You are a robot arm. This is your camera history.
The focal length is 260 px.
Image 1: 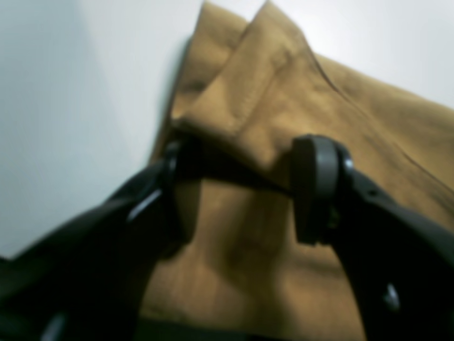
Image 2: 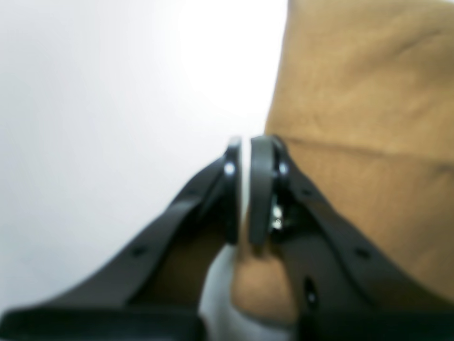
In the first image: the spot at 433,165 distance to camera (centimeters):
13.6
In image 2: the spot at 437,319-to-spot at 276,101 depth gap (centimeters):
8.9
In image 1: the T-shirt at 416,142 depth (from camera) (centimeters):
13.7
